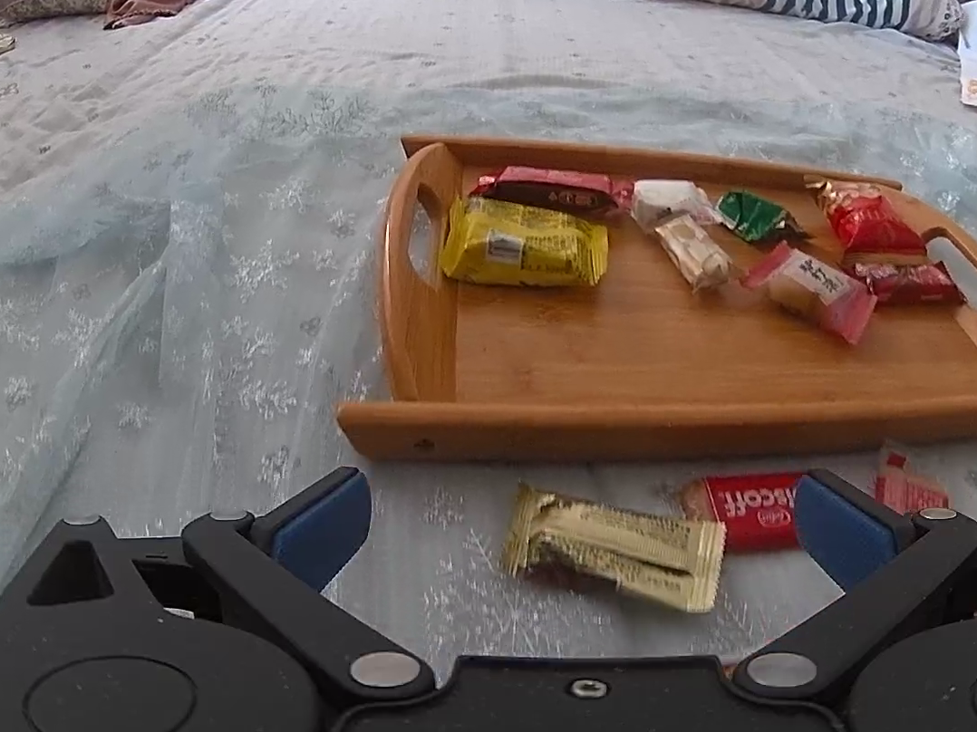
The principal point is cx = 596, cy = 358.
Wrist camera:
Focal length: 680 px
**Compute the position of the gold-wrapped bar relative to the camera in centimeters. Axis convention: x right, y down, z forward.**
(0.9, 7.9, 21.9)

